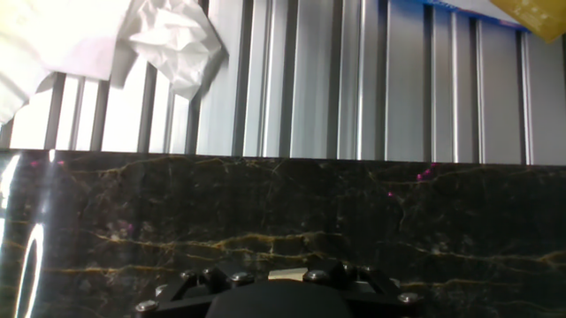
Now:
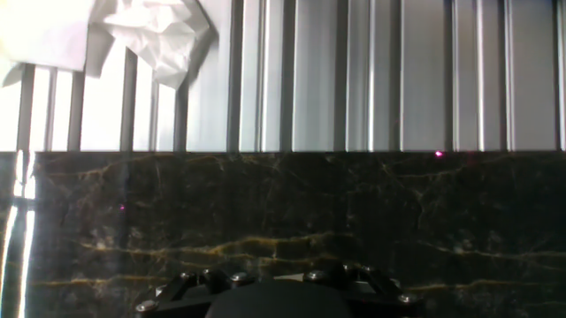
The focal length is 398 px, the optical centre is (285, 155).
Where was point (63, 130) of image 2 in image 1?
[87, 133]
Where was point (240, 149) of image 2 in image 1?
[244, 154]
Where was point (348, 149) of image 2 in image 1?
[339, 157]
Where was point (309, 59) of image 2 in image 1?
[308, 79]
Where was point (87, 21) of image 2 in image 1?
[116, 37]
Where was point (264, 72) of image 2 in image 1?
[268, 89]
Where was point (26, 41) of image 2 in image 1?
[59, 54]
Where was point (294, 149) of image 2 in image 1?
[291, 156]
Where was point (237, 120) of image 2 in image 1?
[242, 129]
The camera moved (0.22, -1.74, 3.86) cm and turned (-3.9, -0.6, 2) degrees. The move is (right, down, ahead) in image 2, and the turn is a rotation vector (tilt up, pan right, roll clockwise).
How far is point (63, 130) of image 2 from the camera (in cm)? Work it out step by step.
In image 1: (87, 133)
Lens distortion: small
Corrected for the turn = (87, 133) rotated by (3.9, 0.6, -2) degrees = (90, 113)
Disparity in x = 90 − 63 = 27 px
Pixels from centre = 90 − 285 = -195 px
Depth = (focal length × move right − pixels from centre × move ahead) ÷ disparity = (398 × 0.22 − (-195) × 3.86) ÷ 27 = (87.56 − (-752.7)) ÷ 27 = 840.26 ÷ 27 = 31.1 cm
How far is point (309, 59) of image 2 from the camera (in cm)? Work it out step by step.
In image 1: (308, 79)
Lens distortion: small
Corrected for the turn = (308, 79) rotated by (3.9, 0.6, -2) degrees = (309, 50)
Disparity in y = 50 − 59 = -9 px, too small to triangulate
Estimated depth ≈ 30.5 cm
